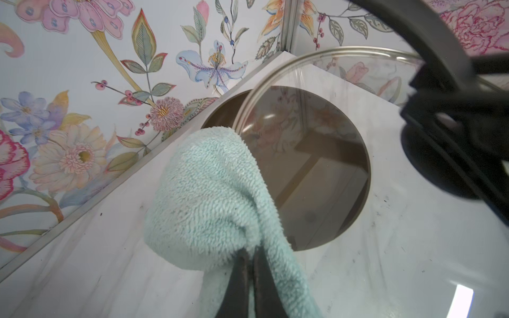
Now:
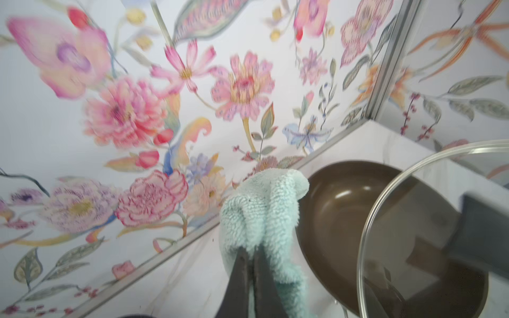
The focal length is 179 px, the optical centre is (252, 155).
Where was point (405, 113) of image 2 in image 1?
[315, 39]
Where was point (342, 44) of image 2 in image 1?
out of view
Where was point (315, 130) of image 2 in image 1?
[226, 64]
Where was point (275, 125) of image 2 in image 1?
[161, 50]
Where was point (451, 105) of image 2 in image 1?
[350, 24]
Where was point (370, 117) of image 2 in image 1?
[285, 49]
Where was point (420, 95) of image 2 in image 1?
[325, 15]
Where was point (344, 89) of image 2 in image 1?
[249, 6]
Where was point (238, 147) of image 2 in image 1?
[104, 83]
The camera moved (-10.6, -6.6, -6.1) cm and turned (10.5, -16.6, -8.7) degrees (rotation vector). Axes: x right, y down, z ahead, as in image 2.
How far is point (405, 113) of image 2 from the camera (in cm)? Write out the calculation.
In image 1: (315, 39)
Lens distortion: small, but non-square pixels can throw off triangulation
Estimated depth ≈ 59.9 cm
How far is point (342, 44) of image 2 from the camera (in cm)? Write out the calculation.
In image 1: out of view, so can't triangulate
Estimated depth ≈ 44.6 cm
